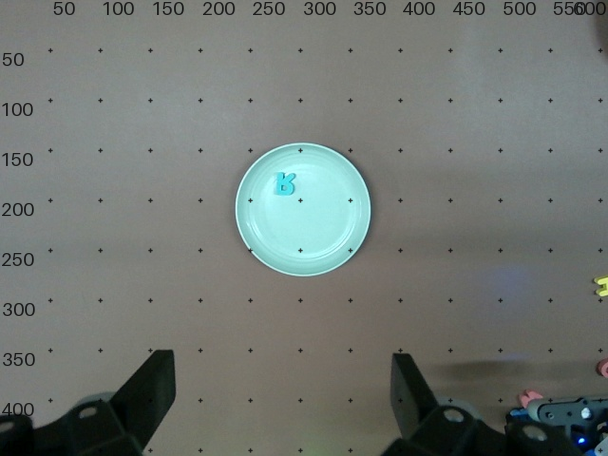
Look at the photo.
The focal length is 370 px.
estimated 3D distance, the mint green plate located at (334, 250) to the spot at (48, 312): 50.6 centimetres.
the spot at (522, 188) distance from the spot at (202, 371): 60.4 centimetres.
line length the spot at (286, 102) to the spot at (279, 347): 39.7 centimetres.
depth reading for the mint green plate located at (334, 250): 57.0 centimetres.
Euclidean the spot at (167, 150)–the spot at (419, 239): 41.1 centimetres.
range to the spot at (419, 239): 57.4 centimetres.
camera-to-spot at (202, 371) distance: 64.6 centimetres.
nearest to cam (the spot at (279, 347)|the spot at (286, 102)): The spot at (286, 102).
